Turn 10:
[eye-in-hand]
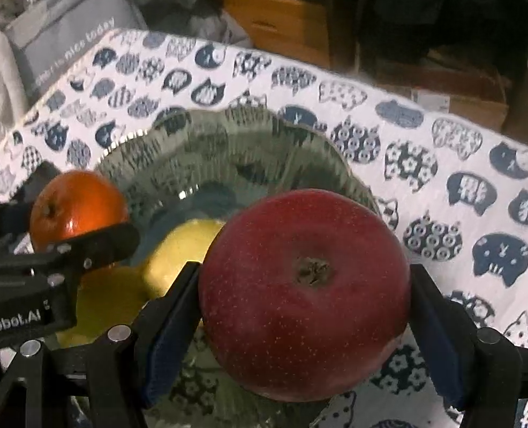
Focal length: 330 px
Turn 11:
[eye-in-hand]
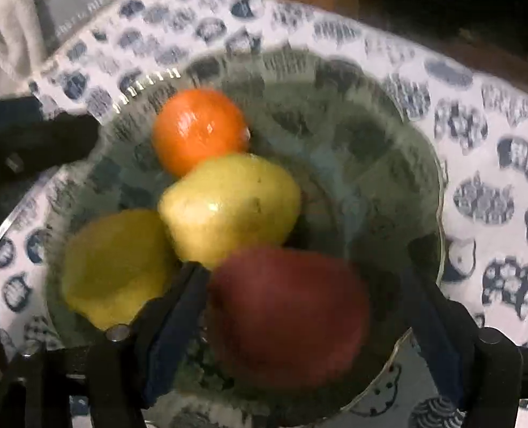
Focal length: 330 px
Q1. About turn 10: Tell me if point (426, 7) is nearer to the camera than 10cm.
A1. No.

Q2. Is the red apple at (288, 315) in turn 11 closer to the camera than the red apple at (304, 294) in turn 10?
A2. No.

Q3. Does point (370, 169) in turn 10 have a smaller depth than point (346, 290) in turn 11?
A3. No.

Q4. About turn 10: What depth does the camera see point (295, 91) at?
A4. 27.2cm.

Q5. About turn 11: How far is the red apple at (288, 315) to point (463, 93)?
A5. 20.0cm.

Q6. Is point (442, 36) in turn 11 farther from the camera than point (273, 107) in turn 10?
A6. Yes.

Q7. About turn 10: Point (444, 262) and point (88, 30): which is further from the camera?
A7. Point (88, 30).

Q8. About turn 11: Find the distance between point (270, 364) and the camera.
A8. 11.5cm.

